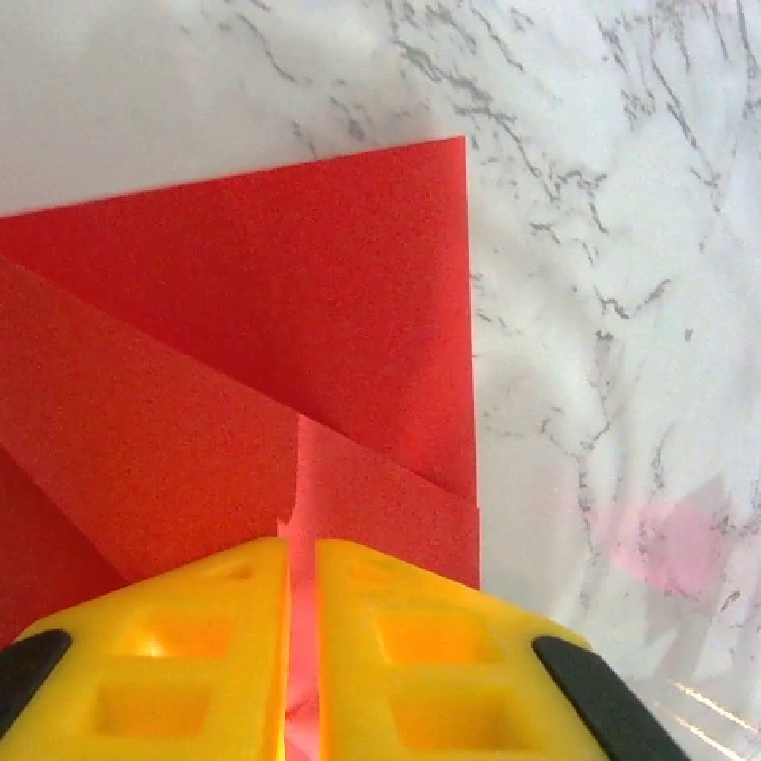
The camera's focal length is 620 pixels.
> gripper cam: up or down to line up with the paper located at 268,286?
up
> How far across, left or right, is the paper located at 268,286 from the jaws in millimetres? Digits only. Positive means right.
-5
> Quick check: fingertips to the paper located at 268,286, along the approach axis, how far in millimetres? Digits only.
8
